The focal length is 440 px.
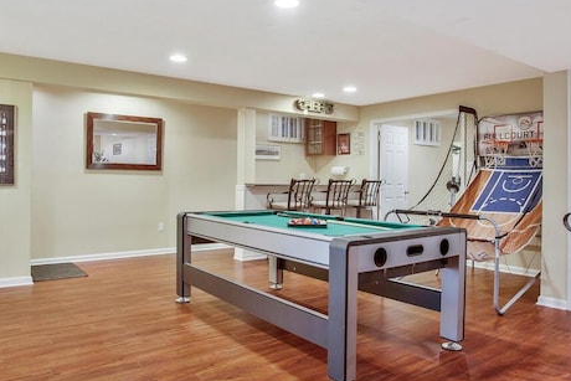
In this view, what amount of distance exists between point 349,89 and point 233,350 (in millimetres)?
4048

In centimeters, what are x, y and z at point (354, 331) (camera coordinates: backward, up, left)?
(-243, -76, -37)

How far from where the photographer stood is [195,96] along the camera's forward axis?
558 centimetres

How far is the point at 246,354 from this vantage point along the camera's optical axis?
2895 mm

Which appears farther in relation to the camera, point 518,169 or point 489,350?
point 518,169

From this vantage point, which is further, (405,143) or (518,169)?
(405,143)

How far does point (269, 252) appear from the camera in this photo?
2972 millimetres

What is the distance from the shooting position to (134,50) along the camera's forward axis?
4.20 m

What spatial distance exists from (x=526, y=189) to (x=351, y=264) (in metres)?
3.69

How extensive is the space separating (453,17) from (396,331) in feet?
7.30

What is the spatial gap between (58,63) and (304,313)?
3.80m

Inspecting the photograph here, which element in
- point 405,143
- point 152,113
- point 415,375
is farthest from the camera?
point 405,143

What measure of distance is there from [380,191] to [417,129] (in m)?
1.82

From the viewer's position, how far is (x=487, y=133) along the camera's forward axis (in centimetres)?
564

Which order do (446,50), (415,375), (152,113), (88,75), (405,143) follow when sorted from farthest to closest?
(405,143) → (152,113) → (88,75) → (446,50) → (415,375)

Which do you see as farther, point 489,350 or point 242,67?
point 242,67

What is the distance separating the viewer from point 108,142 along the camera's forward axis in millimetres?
6151

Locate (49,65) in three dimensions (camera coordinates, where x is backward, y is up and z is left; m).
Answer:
(-4.56, 1.32, 2.49)

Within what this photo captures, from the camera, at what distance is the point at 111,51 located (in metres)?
4.24

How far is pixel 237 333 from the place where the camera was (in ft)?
10.7

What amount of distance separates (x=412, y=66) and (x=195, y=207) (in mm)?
3913

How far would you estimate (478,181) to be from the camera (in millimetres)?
5604

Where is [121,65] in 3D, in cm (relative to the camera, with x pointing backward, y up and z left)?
(-478, 138, 181)
